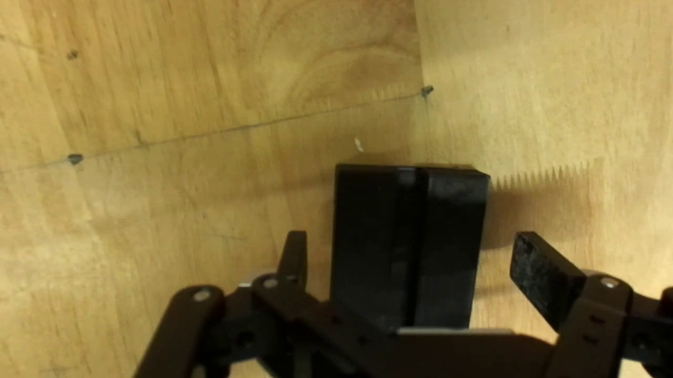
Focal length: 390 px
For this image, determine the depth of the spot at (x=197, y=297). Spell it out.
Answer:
One hundred four millimetres
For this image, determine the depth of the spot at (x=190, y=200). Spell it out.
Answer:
One hundred seventy millimetres
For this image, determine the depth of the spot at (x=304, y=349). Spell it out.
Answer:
Ninety-four millimetres
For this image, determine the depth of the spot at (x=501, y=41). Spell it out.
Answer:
One hundred sixty-three millimetres
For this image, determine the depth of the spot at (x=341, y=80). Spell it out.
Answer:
One hundred sixty-three millimetres
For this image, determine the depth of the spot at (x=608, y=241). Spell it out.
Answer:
One hundred eighty-four millimetres
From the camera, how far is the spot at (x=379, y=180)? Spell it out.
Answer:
One hundred fifty-seven millimetres
